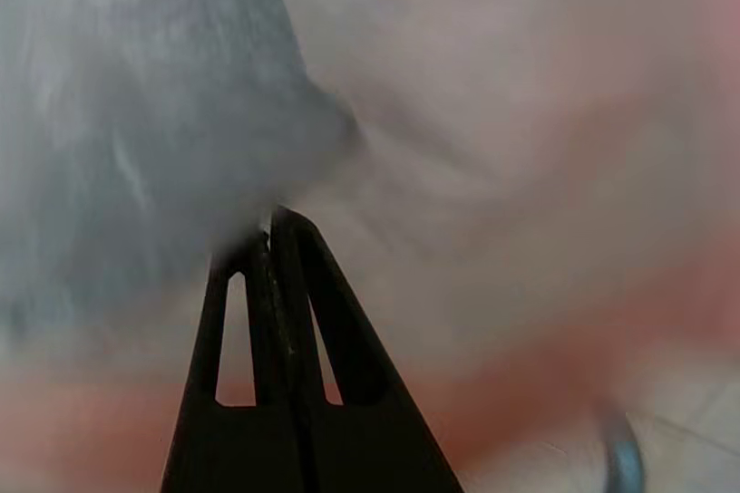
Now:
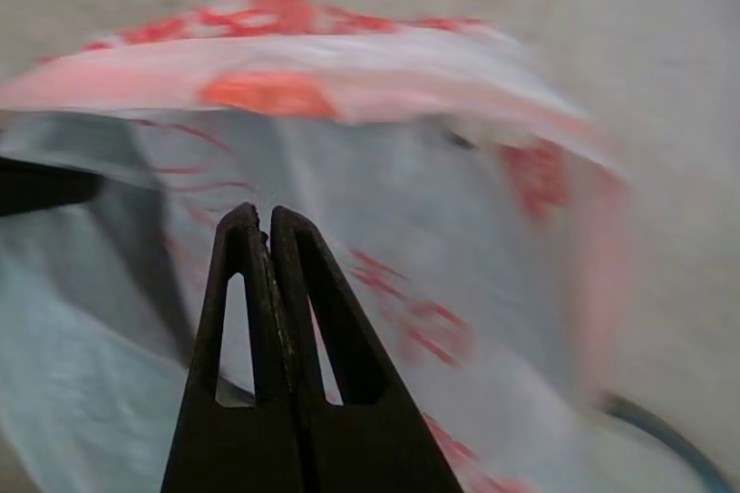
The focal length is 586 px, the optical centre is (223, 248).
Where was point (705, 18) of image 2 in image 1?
out of view
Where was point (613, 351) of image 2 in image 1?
[516, 270]
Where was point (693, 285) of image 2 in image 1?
[619, 186]
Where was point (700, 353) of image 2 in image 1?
[614, 270]
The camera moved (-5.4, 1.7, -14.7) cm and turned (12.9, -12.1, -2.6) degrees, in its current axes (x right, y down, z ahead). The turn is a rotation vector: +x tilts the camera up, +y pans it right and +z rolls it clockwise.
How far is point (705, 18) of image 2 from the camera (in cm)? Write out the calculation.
Match in image 1: out of view, so can't triangulate
Depth by eye: about 39.5 cm
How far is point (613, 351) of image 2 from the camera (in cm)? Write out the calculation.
Match in image 1: (516, 270)
Lens distortion: small
With the camera's turn undone = (516, 270) rotated by (-12.9, 12.1, 2.6) degrees = (704, 439)
Disparity in x = 704 - 613 = 91 px
Pixels from centre = 704 - 223 = 481 px
Depth = (focal length * move right - pixels from centre * move ahead) / disparity = (586 * (-5.4) - 481 * (-14.7)) / 91 = (-3164.4 - (-7070.7)) / 91 = 3906.3 / 91 = 42.9 cm
